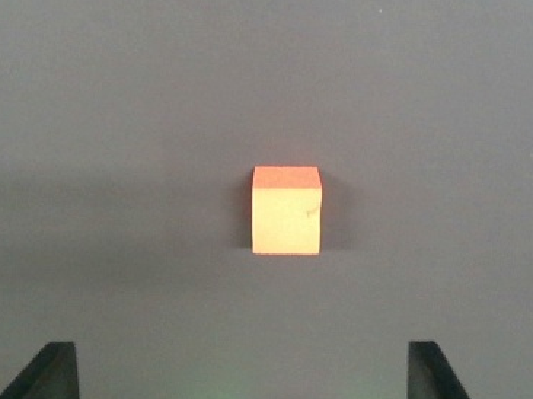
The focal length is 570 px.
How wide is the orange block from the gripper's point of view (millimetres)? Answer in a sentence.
The width across the orange block works out to 62 mm.
